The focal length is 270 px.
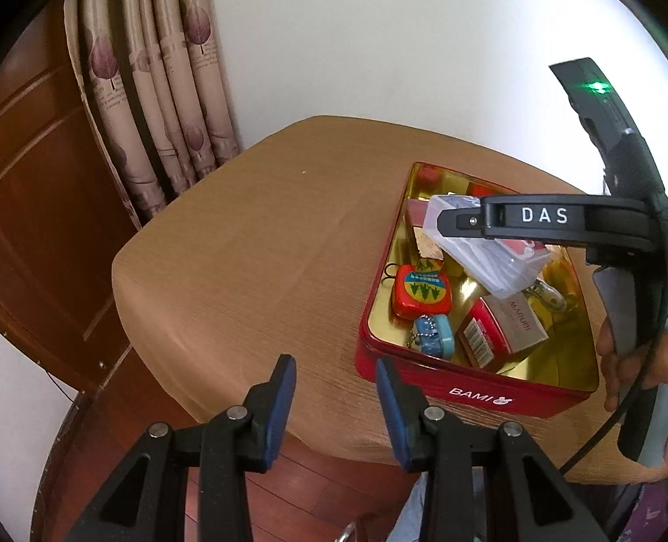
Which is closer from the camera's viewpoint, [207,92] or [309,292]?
[309,292]

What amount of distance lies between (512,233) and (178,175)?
779 mm

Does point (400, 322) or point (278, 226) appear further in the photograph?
point (278, 226)

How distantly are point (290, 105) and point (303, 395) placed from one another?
2.207 feet

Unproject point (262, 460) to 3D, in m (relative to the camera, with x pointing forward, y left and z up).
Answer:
(0.058, 0.020, -0.051)

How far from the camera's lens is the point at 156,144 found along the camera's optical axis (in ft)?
1.753

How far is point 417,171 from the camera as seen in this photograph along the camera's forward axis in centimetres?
28.7

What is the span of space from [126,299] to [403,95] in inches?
23.55

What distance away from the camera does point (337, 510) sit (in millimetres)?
507

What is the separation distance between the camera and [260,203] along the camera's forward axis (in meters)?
0.335

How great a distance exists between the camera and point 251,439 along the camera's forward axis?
6.5 centimetres

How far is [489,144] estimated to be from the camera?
449 millimetres

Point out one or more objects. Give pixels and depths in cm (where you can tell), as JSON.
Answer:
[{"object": "carton", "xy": [506, 333], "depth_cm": 14.0}, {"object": "red tape measure", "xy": [421, 292], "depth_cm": 19.5}, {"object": "floss box", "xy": [484, 259]}, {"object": "teal keychain", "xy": [434, 342], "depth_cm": 14.3}, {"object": "table", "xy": [252, 259], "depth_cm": 26.8}, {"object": "curtain", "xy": [165, 97], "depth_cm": 48.9}]

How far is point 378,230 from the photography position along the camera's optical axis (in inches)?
11.40

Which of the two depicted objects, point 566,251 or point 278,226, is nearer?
point 566,251

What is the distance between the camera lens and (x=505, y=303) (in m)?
0.155

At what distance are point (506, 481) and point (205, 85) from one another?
2.837ft

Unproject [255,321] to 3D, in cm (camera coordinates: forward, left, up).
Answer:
(22.0, 6.7, -4.2)
